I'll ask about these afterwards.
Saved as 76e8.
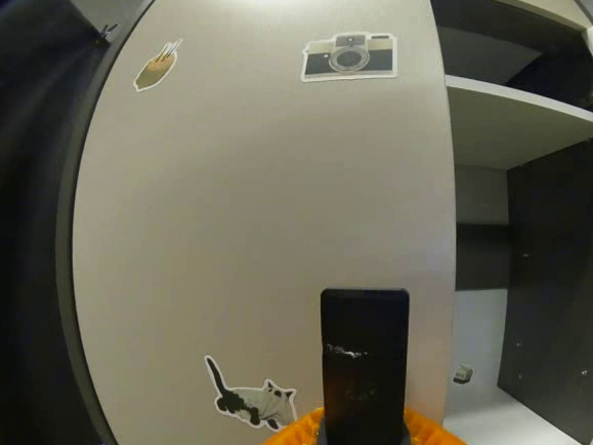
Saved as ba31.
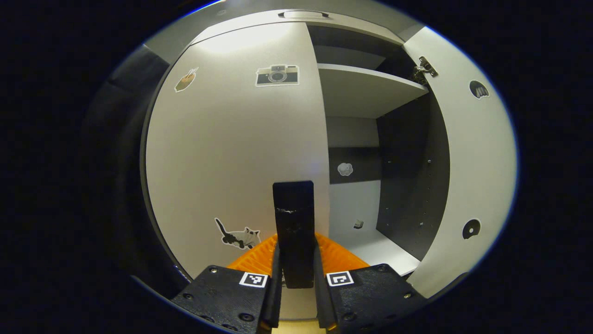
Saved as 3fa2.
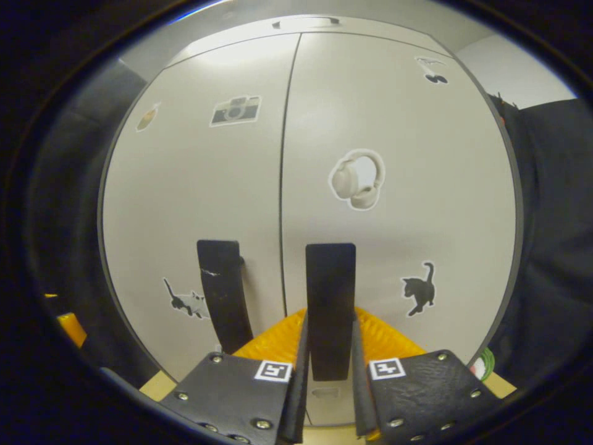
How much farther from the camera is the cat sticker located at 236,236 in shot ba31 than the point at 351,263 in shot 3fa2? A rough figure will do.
3 cm

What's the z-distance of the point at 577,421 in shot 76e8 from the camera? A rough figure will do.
Approximately 22 cm

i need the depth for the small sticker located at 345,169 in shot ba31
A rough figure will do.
Approximately 44 cm

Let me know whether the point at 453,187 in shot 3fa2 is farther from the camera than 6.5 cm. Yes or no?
Yes

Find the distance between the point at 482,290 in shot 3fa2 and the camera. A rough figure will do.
Approximately 12 cm

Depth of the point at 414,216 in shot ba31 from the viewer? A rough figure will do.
Approximately 26 cm

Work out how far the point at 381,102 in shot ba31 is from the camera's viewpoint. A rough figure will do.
Approximately 29 cm

